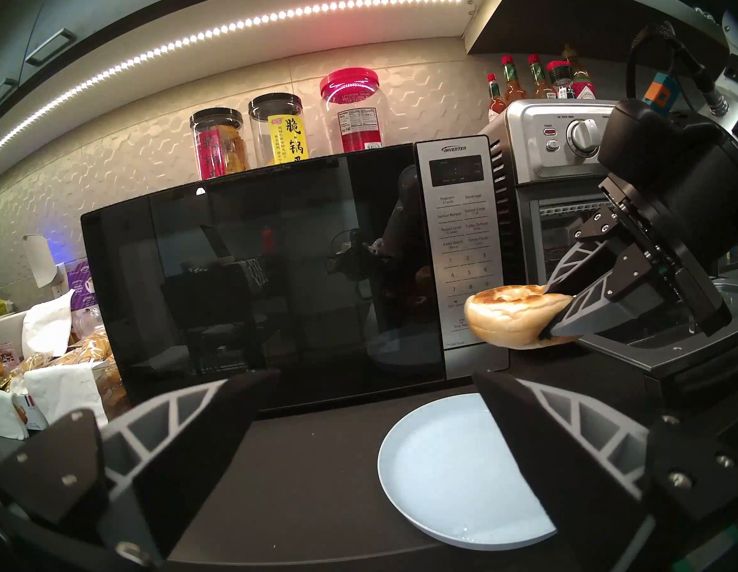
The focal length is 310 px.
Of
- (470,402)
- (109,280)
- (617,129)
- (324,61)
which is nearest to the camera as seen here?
(617,129)

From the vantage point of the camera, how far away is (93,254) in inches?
13.50

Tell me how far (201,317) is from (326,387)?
17.5 cm

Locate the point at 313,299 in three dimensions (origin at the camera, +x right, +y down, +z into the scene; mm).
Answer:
(-65, 15, 362)

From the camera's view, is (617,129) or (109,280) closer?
(617,129)

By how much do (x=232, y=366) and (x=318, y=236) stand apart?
194 millimetres

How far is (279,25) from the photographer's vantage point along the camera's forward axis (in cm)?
54.4

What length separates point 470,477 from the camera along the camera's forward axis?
23.5cm

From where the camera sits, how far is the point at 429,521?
0.199 metres

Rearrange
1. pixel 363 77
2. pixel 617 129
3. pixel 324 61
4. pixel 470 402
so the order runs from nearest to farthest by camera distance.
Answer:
pixel 617 129, pixel 470 402, pixel 363 77, pixel 324 61

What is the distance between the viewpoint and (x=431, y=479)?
0.239 metres

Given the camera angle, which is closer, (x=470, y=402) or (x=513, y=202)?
(x=470, y=402)

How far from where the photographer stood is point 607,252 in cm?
19.7

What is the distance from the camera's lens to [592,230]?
210 mm

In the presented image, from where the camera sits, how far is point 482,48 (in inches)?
25.68

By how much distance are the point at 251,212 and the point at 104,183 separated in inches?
27.25

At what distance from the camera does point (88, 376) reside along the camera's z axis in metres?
0.345

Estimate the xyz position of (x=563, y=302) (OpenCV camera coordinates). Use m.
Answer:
(0.139, 0.011, 0.207)

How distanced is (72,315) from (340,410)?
0.708 metres

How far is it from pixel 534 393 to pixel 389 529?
195 millimetres

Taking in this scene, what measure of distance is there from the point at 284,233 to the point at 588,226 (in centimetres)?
29.6

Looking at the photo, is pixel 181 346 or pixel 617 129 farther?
pixel 181 346

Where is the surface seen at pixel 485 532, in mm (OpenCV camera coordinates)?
(80, 169, 183)
